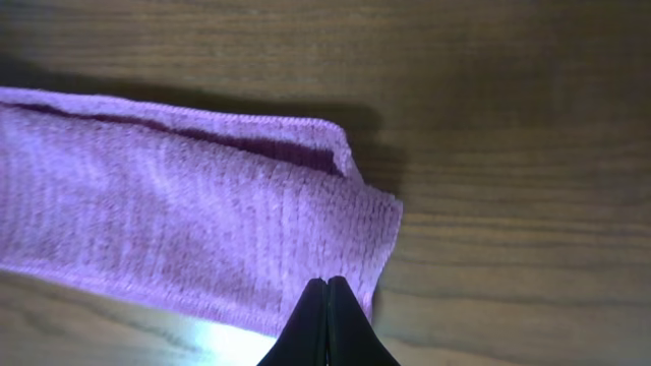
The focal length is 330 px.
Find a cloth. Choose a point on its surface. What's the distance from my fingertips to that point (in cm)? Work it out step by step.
Where the fingertips would meet: at (321, 302), depth ~ 9.5 cm
Cloth: at (181, 209), depth ~ 16.7 cm
Ahead = object depth - fingertip depth = 16.7 - 9.5 = 7.2 cm
Right of the fingertips ~ -7.1 cm
Down from the fingertips ~ -2.0 cm
Total distance = sqrt(ahead**2 + right**2 + down**2) = sqrt(7.2**2 + (-7.1)**2 + (-2.0)**2) = 10.3 cm
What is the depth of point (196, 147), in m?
0.161
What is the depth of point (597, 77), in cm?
15.1
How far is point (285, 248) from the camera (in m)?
0.157
